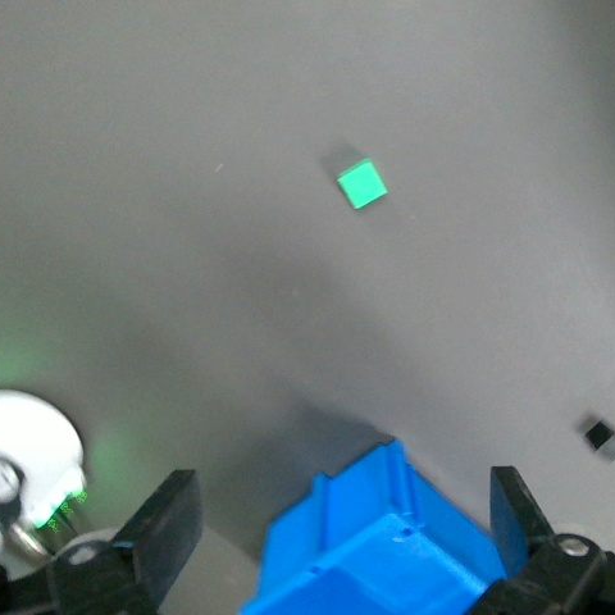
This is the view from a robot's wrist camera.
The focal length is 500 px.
From the image, the width of the green cube is estimated at 40 millimetres.
